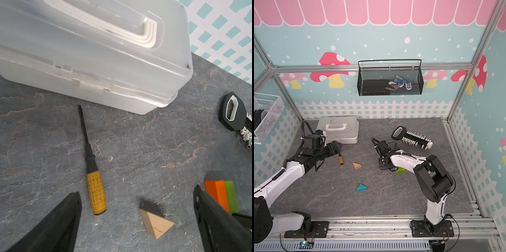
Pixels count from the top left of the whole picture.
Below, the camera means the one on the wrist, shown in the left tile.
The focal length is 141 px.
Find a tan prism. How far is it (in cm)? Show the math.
Pixel: (156, 222)
Endpoints: (148, 233), (157, 215)
Span in the image = √((157 - 148)² + (233 - 215)²) = 20 px
Real span ≈ 3.1 cm
Depth = focal length × real span / span in the image = 141 × 3.1 / 20 = 21.9 cm
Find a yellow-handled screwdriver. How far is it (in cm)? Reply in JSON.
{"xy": [96, 192], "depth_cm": 20.3}
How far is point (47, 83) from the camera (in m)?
0.20
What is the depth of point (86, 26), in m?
0.14
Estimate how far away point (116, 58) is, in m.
0.16
